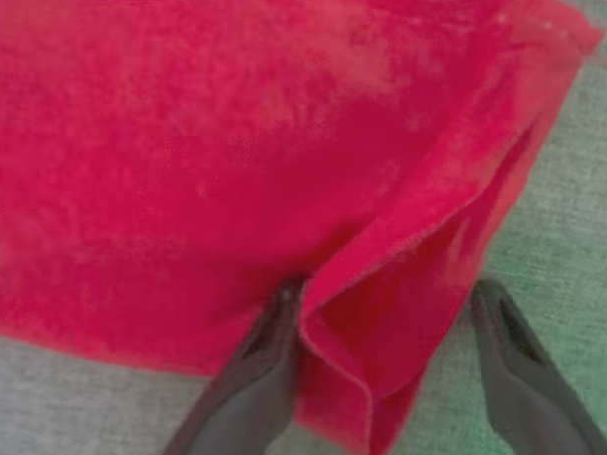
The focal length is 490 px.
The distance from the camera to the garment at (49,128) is 10.4 cm.
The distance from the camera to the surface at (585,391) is 8.8 cm.
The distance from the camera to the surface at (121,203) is 10.2 cm.
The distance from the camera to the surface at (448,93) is 9.1 cm.
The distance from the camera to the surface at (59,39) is 10.4 cm.
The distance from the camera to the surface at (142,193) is 10.1 cm.
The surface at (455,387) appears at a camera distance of 9.3 cm.
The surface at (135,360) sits 10.3 cm from the camera.
